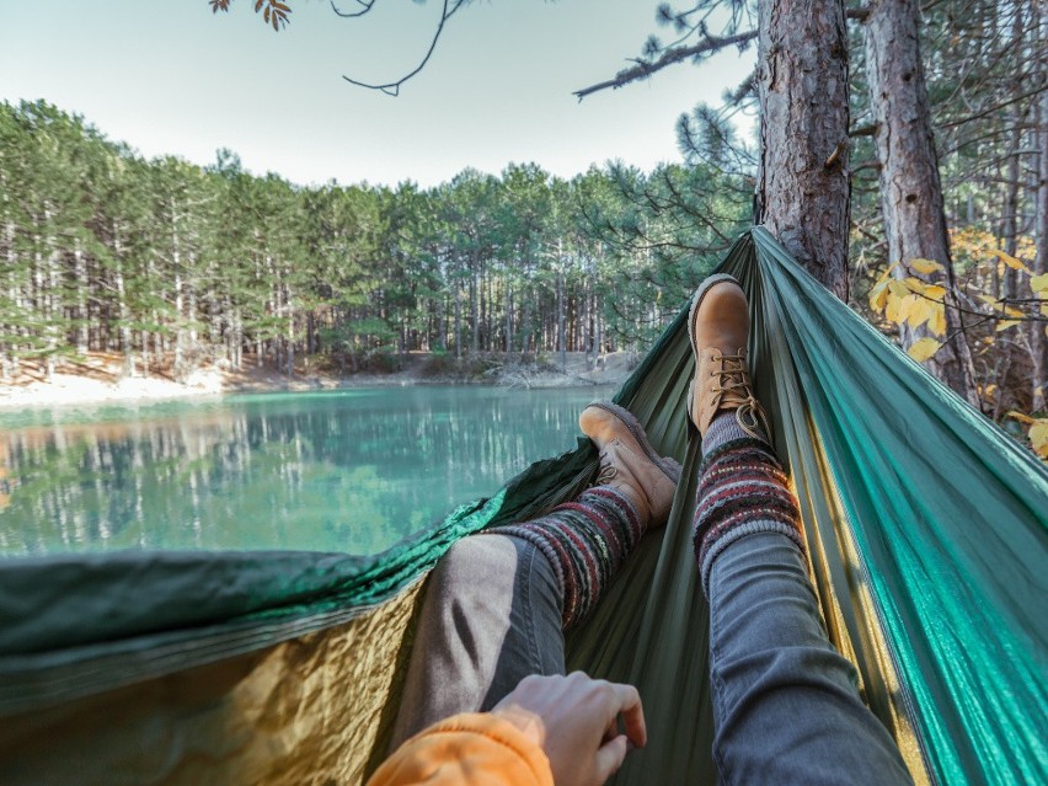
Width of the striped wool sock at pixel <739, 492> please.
roughly 0.103 m
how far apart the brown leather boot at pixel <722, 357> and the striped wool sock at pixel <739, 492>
roughly 0.252 m
